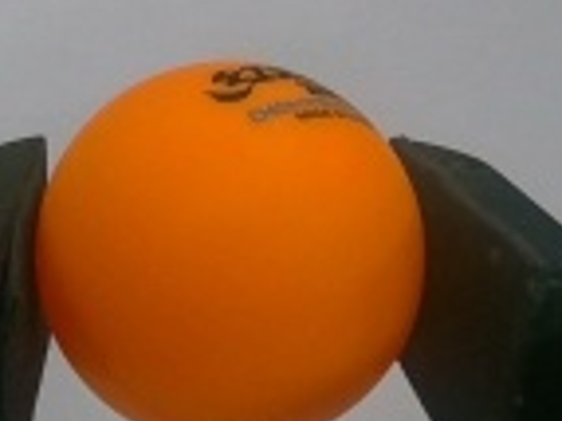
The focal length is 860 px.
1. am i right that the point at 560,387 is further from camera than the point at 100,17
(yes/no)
No.
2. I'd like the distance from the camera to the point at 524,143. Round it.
0.31m.
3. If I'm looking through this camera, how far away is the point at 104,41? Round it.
0.29m.
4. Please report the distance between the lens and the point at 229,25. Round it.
0.30m.
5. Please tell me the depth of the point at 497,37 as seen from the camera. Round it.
0.33m.
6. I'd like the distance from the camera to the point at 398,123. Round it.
0.30m.
